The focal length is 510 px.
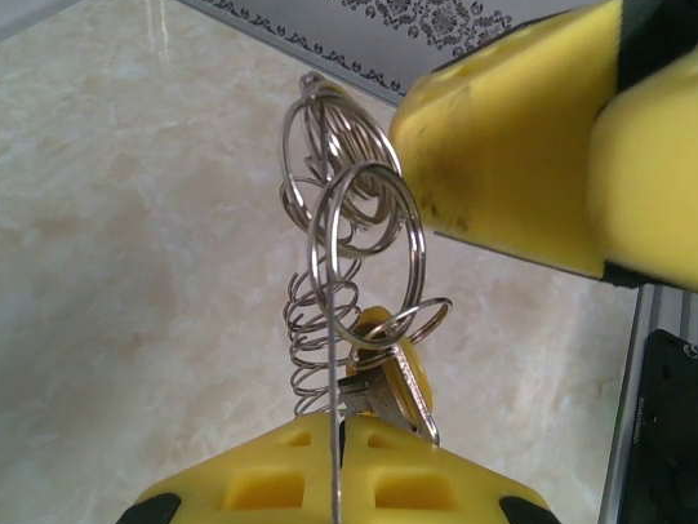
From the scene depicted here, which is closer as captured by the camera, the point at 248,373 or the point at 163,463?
the point at 163,463

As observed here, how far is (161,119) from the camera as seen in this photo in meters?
0.509

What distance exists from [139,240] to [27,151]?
0.147 meters

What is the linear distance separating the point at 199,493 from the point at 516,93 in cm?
7.8

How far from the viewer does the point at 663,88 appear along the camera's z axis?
4.6 cm

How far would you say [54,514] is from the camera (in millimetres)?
305

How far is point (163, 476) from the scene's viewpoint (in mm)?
329

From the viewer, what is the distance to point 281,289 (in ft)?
1.396

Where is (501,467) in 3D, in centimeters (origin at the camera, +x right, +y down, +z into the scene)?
(11.3, 15.2, 37.8)

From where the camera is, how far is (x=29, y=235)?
0.406 metres

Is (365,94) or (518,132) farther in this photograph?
(365,94)

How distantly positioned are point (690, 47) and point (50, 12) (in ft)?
2.225

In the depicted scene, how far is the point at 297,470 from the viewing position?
7.2 centimetres

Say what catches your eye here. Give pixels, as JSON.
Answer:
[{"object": "brass key", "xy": [399, 387]}, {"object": "coiled keyring", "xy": [320, 316]}]

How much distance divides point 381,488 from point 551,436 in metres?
0.377

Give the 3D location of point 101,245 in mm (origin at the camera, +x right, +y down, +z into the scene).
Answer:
(-206, -13, 414)

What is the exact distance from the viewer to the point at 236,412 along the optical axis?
362 mm

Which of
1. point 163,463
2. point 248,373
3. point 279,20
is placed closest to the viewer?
point 163,463
